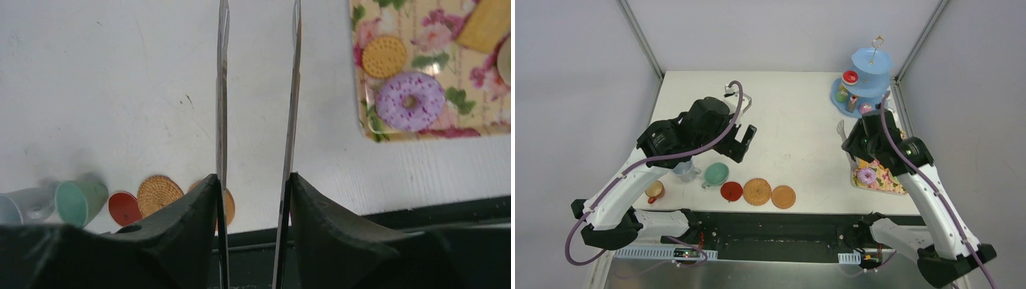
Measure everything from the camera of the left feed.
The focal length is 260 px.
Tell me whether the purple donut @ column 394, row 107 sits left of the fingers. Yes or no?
No.

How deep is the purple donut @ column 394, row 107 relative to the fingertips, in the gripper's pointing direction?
About 0.136m.

